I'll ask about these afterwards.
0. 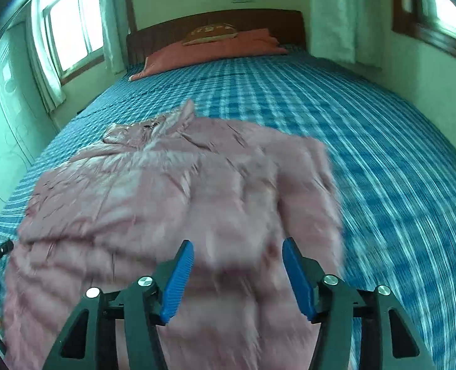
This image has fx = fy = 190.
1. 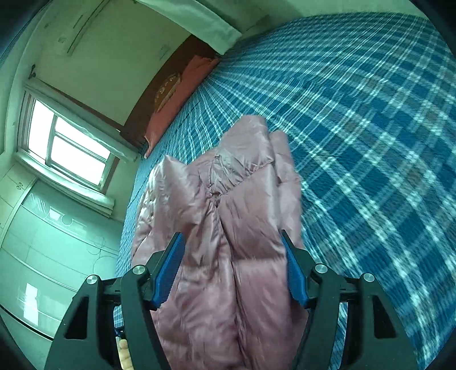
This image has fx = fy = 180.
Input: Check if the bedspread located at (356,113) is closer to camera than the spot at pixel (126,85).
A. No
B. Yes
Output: B.
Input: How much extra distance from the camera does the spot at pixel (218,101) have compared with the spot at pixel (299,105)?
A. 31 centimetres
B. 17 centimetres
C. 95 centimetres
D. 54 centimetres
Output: A.
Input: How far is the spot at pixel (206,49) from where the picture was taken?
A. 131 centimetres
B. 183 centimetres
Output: A.
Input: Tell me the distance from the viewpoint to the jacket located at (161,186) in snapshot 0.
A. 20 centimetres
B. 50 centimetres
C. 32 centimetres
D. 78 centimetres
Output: A.
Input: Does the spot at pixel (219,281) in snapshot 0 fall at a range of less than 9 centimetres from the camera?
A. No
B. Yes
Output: A.
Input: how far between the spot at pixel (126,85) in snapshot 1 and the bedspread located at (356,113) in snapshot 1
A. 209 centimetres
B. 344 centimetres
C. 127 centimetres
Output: A.
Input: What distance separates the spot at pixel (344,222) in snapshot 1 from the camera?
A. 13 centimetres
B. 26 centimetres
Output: A.
